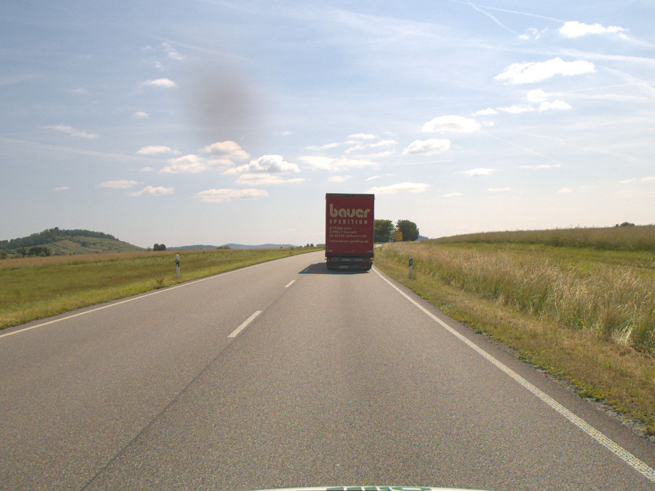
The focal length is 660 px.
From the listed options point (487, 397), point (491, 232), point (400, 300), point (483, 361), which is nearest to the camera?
point (487, 397)

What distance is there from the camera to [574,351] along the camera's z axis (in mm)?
9398

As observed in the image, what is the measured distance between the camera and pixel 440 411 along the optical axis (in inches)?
241

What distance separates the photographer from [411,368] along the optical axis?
814 centimetres

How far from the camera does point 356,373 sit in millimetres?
7780

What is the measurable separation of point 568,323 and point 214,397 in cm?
834

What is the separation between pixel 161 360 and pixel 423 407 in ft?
12.7

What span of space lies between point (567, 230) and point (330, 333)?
3297cm

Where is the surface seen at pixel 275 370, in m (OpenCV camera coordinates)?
(-0.62, 1.42, 7.88)

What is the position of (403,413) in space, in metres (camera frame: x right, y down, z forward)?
(0.69, 1.45, 5.99)

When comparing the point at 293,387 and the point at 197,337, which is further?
the point at 197,337

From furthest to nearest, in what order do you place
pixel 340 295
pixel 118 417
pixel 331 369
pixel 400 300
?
pixel 340 295 > pixel 400 300 > pixel 331 369 > pixel 118 417

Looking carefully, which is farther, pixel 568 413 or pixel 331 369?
pixel 331 369

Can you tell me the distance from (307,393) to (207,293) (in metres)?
13.4

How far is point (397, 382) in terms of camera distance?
7340 millimetres

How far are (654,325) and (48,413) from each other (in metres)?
8.17

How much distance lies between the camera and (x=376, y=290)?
70.2 ft

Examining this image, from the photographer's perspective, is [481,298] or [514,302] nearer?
[514,302]

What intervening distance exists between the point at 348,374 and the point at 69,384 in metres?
3.07

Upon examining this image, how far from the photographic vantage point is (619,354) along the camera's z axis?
9.49 metres

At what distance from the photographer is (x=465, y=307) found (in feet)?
50.0

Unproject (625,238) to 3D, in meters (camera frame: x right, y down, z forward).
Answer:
(14.07, -0.31, 30.91)

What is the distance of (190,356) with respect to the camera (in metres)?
8.93
